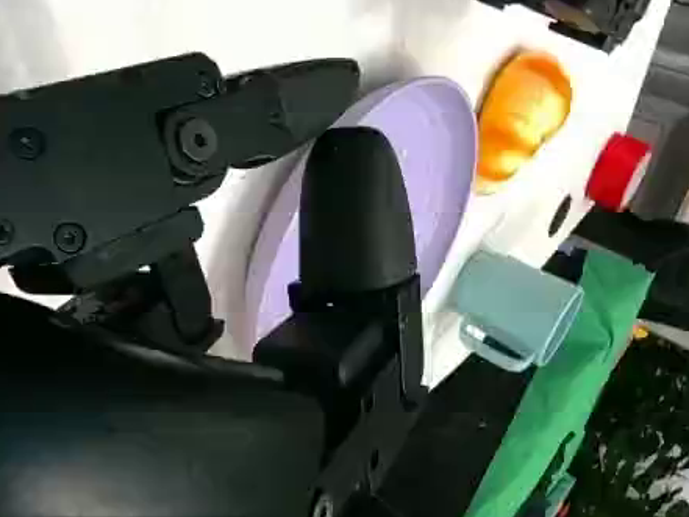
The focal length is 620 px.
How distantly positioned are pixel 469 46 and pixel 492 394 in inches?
28.58

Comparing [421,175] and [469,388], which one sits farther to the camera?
[469,388]

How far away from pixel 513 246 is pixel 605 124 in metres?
0.223

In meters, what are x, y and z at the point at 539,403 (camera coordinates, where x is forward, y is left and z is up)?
(1.005, -0.320, -0.239)

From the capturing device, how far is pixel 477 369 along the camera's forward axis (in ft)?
3.291

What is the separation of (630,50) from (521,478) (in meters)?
0.630

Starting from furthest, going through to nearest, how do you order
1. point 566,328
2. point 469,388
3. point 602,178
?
point 469,388
point 602,178
point 566,328

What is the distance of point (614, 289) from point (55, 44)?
116.9 centimetres

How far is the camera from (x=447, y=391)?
38.02 inches

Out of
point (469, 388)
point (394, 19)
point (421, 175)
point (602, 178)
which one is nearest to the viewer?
point (394, 19)

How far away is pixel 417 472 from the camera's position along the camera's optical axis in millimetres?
888

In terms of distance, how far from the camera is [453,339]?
62.8cm

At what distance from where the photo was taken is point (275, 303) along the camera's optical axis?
0.323m

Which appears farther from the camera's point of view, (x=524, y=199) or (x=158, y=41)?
(x=524, y=199)

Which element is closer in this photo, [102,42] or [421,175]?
[102,42]

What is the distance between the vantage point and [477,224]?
53.1 cm

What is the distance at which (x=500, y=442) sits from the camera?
949 millimetres

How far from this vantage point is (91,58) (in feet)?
0.580

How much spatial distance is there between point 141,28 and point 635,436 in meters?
4.462

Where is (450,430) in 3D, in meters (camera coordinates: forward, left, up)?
(0.932, -0.162, -0.263)

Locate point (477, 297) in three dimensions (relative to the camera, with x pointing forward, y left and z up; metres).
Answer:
(0.547, -0.118, -0.035)

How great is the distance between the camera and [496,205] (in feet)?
1.812

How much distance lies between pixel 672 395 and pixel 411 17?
171.14 inches
